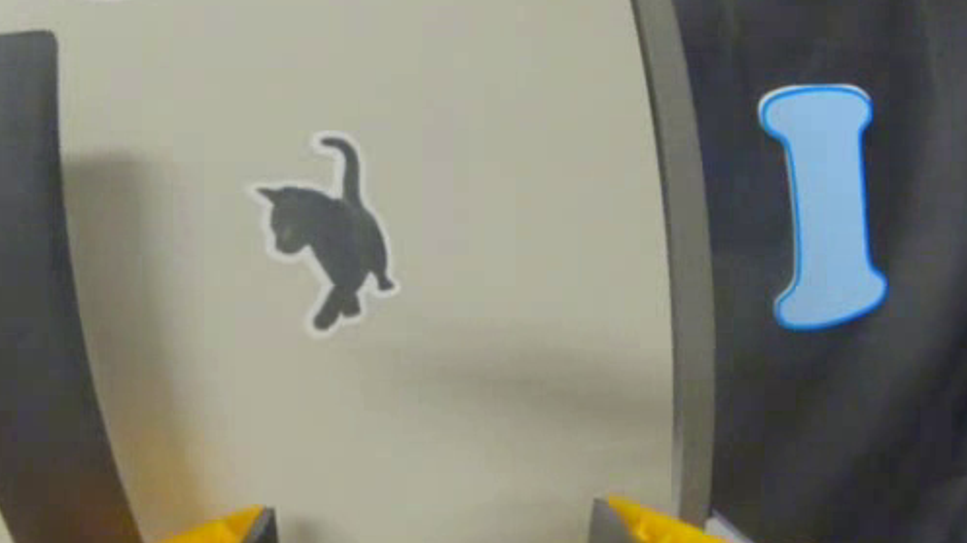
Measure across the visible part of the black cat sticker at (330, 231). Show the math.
Physical size: about 3.2 cm
Edges: (271, 250), (377, 217)
Apparent size = sqrt((377 - 271)^2 + (250 - 217)^2) = 111 px
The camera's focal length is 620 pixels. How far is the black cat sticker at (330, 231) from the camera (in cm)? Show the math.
Depth = focal length * physical size / apparent size = 620 * 3.2 / 111 = 17.9 cm
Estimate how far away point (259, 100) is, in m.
0.164
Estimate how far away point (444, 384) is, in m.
0.186
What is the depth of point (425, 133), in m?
0.182
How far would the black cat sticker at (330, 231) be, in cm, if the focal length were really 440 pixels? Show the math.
Depth = focal length * physical size / apparent size = 440 * 3.2 / 111 = 12.7 cm
